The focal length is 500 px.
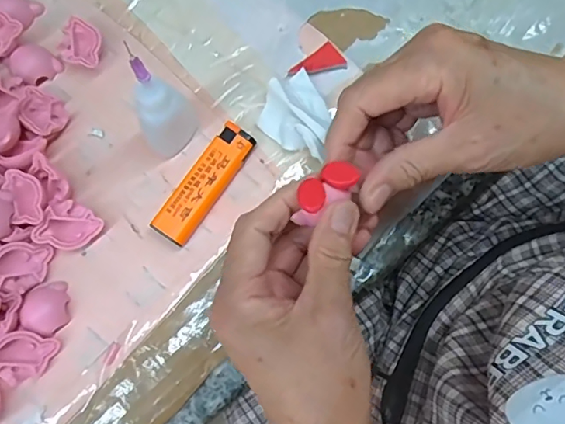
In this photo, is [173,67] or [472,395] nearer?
[472,395]

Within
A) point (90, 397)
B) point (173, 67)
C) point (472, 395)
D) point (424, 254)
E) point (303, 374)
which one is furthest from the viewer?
point (424, 254)

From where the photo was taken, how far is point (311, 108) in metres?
0.31

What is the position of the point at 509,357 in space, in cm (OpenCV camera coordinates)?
(9.7, 6.2, 21.3)

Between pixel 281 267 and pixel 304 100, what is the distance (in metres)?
0.12

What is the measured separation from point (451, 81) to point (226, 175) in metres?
0.14

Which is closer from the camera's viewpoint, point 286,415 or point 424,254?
point 286,415

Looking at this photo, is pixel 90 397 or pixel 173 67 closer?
pixel 90 397

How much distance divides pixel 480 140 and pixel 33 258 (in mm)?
254

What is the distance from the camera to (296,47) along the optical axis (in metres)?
0.33

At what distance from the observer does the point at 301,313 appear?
21.6 cm

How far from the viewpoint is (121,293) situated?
0.982 feet

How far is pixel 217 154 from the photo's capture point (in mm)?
304

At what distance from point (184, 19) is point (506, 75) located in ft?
0.71

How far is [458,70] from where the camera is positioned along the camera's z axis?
21.2 cm

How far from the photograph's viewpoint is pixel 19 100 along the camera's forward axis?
0.31 meters

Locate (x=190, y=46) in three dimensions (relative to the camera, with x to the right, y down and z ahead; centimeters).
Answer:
(-6.1, -11.0, 33.4)

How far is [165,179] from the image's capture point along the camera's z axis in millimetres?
315

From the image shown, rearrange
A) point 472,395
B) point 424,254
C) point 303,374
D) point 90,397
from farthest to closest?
point 424,254, point 90,397, point 472,395, point 303,374

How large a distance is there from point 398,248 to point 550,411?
0.14m

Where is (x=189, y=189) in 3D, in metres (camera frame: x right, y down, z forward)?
(-0.056, -0.013, 0.300)

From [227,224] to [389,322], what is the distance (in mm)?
165

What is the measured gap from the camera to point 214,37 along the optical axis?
334 millimetres
